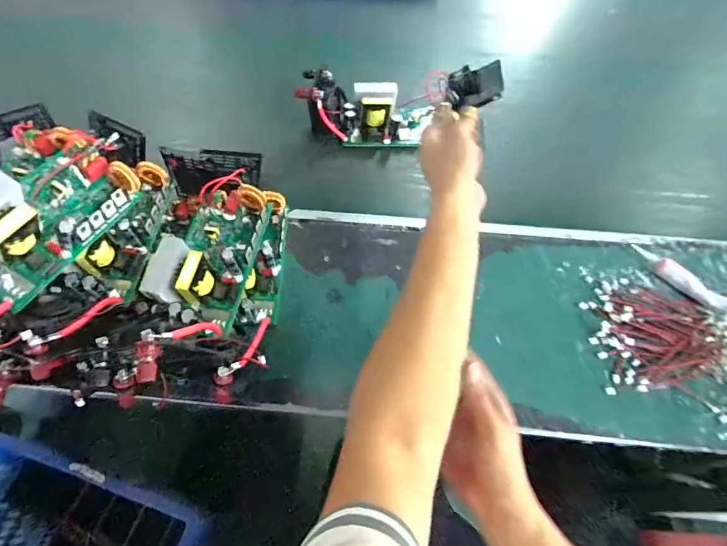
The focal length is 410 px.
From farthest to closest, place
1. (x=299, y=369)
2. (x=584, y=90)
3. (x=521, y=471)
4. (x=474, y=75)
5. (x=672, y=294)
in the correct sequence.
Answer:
(x=584, y=90) > (x=474, y=75) > (x=672, y=294) > (x=299, y=369) > (x=521, y=471)

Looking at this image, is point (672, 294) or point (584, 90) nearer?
point (672, 294)

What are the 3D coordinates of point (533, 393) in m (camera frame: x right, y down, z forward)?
(0.202, 0.145, 0.519)

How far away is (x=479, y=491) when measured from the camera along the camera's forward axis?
1.233ft

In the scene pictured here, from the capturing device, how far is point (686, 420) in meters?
0.501

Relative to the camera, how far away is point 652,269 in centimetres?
59.4

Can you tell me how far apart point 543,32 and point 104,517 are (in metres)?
1.795

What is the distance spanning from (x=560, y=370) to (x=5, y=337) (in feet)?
1.996

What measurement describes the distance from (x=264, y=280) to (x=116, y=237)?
0.625 ft

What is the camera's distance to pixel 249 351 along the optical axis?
44.8cm

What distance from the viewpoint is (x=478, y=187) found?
16.50 inches

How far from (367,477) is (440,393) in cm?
9.4

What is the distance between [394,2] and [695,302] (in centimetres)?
93.6

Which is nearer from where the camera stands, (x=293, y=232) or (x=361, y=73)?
(x=293, y=232)

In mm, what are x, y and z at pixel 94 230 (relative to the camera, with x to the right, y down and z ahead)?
(-299, -47, 432)

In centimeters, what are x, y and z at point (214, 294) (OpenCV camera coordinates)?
(-17.4, 2.5, 46.3)

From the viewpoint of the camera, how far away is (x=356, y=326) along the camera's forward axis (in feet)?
1.728

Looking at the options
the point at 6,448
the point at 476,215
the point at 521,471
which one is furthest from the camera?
the point at 6,448

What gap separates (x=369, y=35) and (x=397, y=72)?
4.75 inches

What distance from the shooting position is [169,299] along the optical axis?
436 millimetres

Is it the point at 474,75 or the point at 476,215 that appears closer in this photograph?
the point at 476,215

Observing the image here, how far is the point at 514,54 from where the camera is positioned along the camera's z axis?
1.529 meters

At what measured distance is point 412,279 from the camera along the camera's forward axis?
1.290ft
